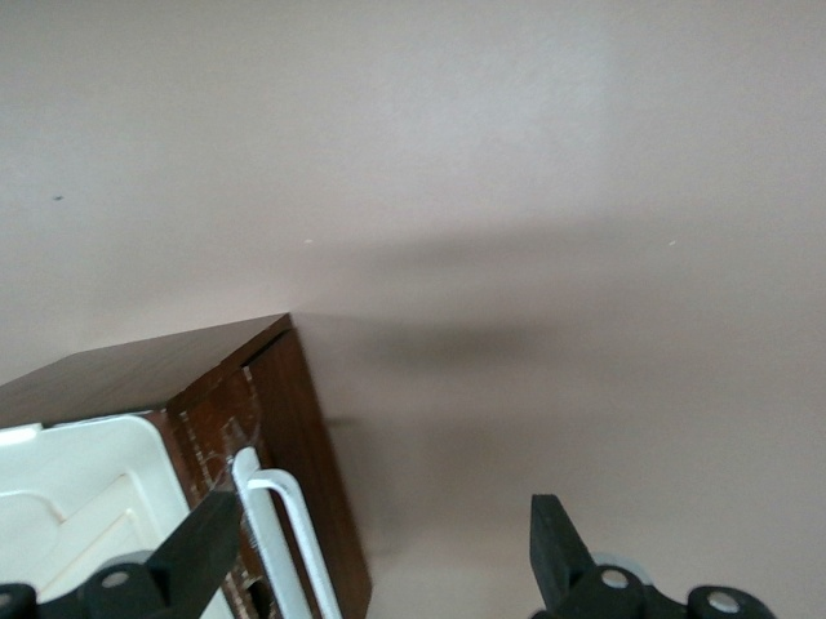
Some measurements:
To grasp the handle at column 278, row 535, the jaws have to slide left.
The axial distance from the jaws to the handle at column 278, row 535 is 19.9 centimetres.
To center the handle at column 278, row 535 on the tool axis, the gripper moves 9.4 centimetres to the left and 15.2 centimetres down.
